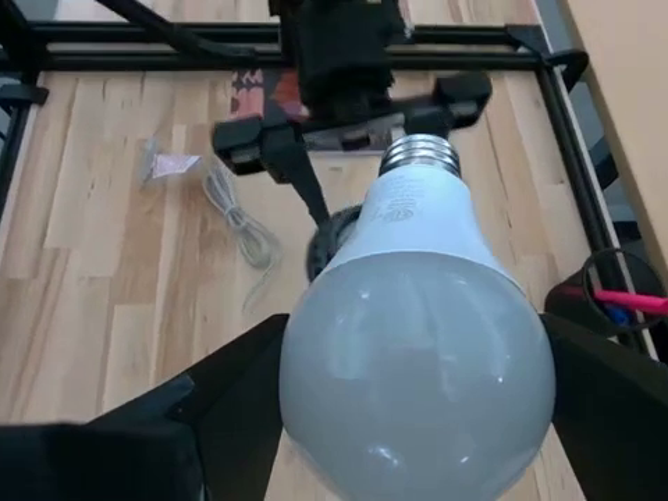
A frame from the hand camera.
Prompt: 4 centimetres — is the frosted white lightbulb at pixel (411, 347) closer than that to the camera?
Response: no

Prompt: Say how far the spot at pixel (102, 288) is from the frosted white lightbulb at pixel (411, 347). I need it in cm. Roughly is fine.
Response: 53

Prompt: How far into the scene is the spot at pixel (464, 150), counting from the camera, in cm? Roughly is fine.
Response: 61

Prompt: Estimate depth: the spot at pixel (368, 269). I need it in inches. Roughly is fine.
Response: 3

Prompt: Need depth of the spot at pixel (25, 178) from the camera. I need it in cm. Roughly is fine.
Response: 59

